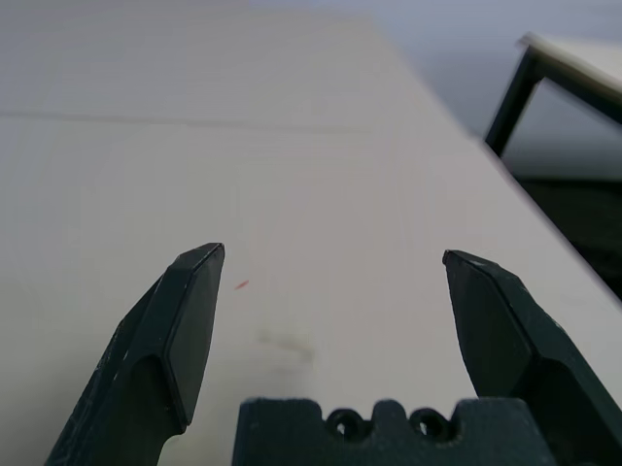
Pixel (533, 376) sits 7.6 centimeters from the camera.
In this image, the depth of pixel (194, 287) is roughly 9.3 centimeters.
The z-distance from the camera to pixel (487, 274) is 9.5 centimeters.
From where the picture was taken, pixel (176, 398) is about 8.0 centimeters away.
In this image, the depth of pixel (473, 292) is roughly 10.0 centimeters.
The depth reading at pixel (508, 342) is 8.2 centimeters.
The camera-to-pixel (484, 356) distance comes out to 9.3 centimeters.
